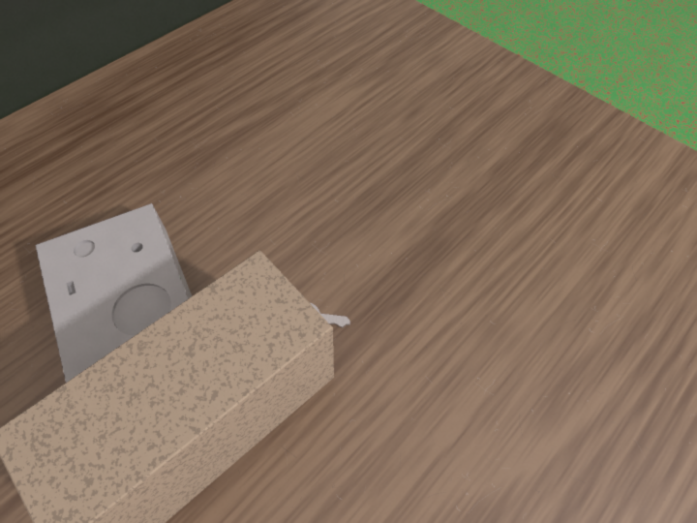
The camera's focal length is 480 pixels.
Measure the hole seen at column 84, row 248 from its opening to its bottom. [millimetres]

4

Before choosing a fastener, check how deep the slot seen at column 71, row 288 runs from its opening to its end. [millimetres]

5

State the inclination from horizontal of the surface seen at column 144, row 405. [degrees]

0

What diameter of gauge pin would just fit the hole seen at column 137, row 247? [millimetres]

8

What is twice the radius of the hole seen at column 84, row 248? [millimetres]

15

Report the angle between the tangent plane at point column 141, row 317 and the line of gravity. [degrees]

90

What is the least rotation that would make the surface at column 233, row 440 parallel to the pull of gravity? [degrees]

0

